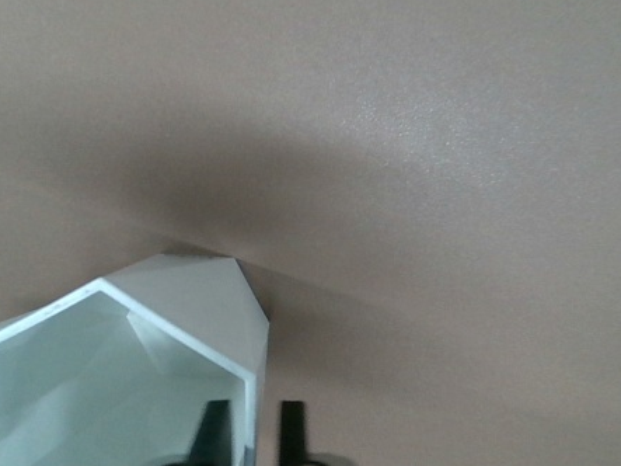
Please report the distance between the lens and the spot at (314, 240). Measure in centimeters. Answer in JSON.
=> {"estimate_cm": 22.7}
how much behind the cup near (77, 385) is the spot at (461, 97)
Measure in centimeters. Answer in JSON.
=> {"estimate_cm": 2.8}
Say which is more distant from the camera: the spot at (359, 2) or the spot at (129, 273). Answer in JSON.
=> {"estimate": "spot at (359, 2)"}
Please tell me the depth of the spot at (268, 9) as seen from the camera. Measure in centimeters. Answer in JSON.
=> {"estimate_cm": 21.2}
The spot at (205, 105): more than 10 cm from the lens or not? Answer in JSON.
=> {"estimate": true}
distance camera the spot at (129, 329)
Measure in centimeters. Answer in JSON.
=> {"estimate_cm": 23.1}
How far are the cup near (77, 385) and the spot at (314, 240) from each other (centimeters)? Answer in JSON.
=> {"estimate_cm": 10.5}
